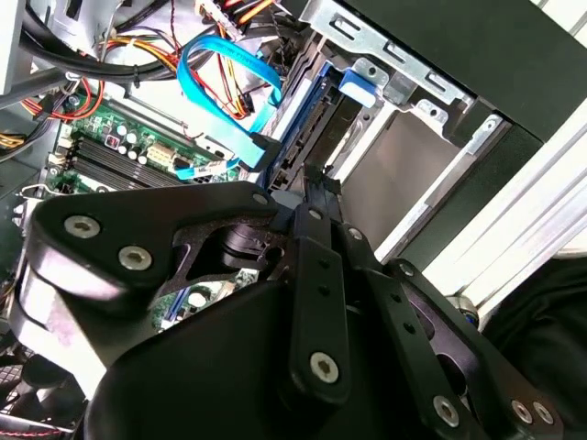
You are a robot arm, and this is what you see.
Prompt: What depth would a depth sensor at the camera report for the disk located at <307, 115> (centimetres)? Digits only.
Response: 17.7

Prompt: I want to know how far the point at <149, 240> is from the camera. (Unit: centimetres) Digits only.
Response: 7.6

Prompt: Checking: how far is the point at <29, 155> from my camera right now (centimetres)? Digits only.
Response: 33.1

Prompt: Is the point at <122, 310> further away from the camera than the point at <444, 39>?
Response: No

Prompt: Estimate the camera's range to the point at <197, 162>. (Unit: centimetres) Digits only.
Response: 32.8

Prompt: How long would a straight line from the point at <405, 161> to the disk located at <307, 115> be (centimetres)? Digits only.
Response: 10.6

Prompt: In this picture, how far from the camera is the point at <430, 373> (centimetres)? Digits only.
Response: 7.5

